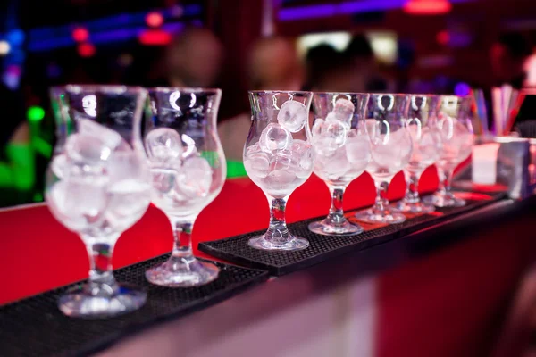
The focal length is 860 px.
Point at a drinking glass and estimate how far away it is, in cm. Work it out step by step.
Position in the image: (99, 187)
Edges: (97, 86), (99, 316)
Size in pixels = √((99 − 97)² + (316 − 86)²) = 230 px
Actual size ≈ 18.2 cm
Depth = focal length × actual size / size in pixels = 860 × 18.2 / 230 = 68.1 cm
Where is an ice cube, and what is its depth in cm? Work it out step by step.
Position in the image: (79, 200)
Edges: (53, 212), (106, 187)
Size in pixels = √((106 − 53)² + (212 − 187)²) = 59 px
Actual size ≈ 4.6 cm
Depth = focal length × actual size / size in pixels = 860 × 4.6 / 59 = 67.1 cm
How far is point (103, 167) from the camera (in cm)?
67.3
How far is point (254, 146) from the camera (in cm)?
87.5
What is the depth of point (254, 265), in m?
0.818
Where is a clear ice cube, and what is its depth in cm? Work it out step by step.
Position in the image: (101, 134)
Edges: (77, 121), (128, 146)
Size in pixels = √((128 − 77)² + (146 − 121)²) = 57 px
Actual size ≈ 4.5 cm
Depth = focal length × actual size / size in pixels = 860 × 4.5 / 57 = 67.9 cm
